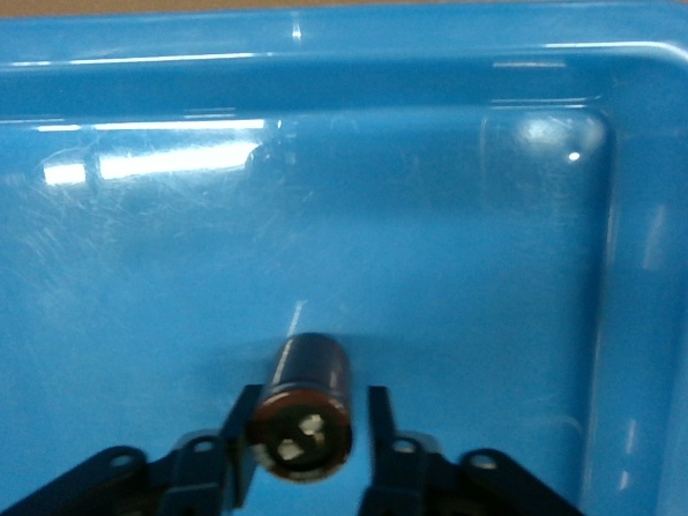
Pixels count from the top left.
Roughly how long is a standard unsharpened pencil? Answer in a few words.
About 19 centimetres
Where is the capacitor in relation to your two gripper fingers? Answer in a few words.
Between them, nearer the left finger
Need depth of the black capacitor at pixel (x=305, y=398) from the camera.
0.121 meters.
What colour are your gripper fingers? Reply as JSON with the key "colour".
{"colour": "black"}
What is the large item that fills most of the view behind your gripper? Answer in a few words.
A shiny blue plastic tray
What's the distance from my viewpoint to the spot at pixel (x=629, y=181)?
0.149 meters.
